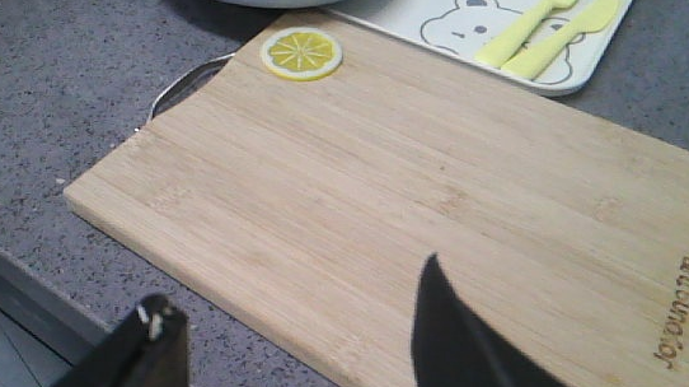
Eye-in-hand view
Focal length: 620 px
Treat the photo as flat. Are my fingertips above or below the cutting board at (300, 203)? below
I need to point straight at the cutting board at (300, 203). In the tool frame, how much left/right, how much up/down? 0.2 in to the right and 2.9 in down
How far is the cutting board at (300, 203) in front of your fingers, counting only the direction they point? 8.8 in
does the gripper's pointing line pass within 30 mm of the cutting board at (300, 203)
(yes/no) no
